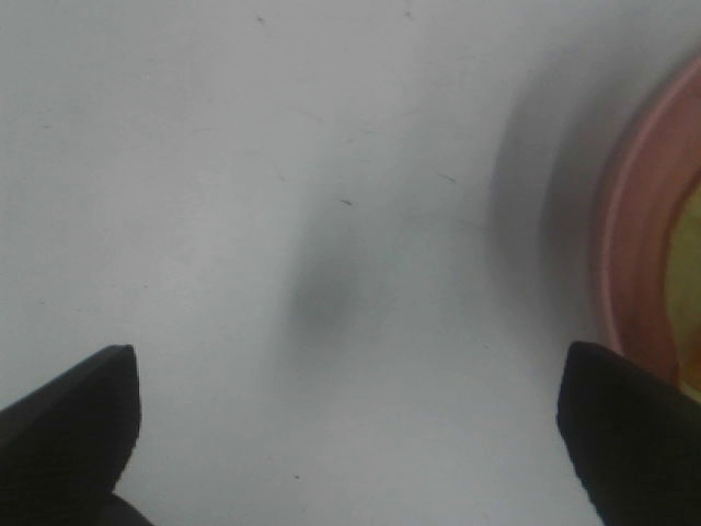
The distance between the lens and the pink plate @ column 619, row 252 is 22.4 cm.
Looking through the camera, the sandwich @ column 692, row 285 is about 21.0 cm away.
The surface at column 305, row 433 appears at a camera distance of 23.3 cm.
The straight-line distance between the pink plate @ column 619, row 252 and the sandwich @ column 692, row 285 is 2.8 cm.
Relative to the camera, the surface at column 445, row 370 sits at a depth of 23.3 cm.
Judging by eye, the surface at column 338, row 239 is 22.9 cm from the camera.
The scene depth at the surface at column 342, row 289 is 23.0 cm.
